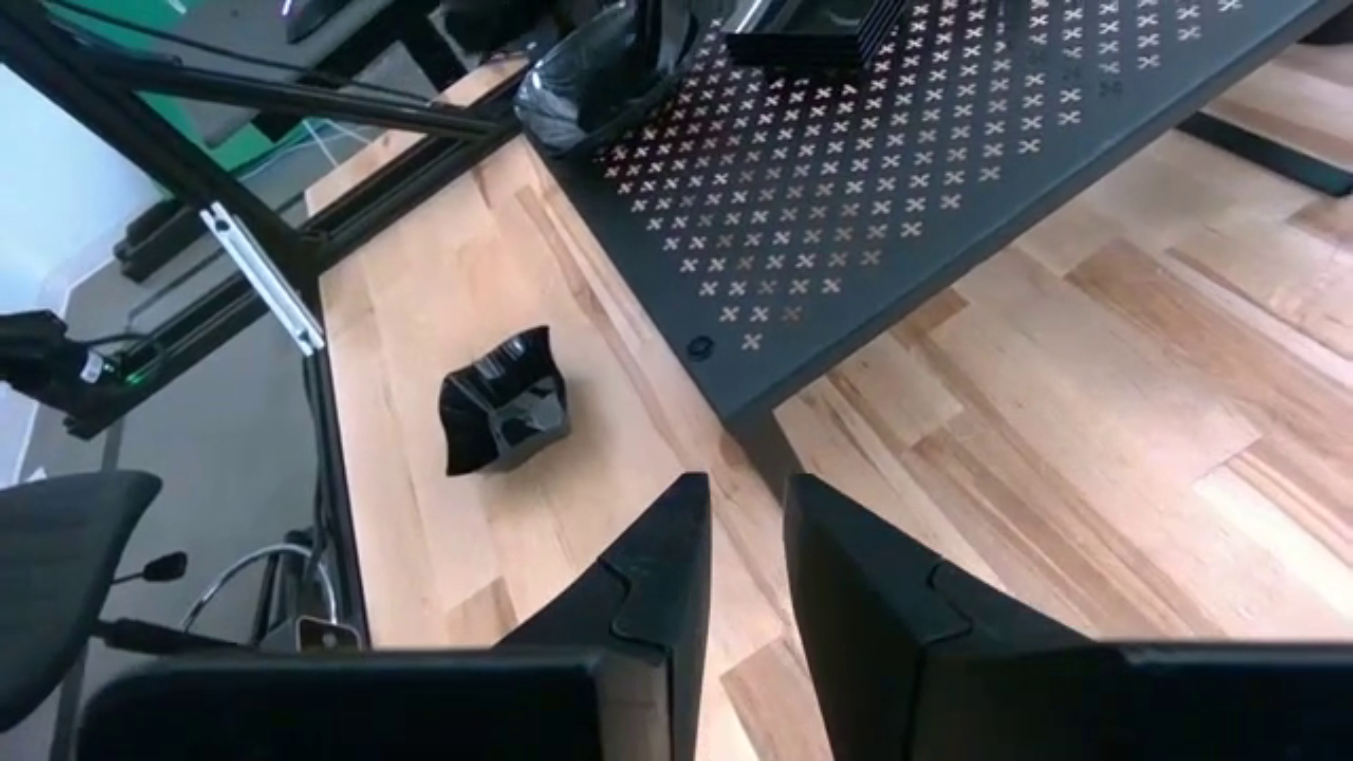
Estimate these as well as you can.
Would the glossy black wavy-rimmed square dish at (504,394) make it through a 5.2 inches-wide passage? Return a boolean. True
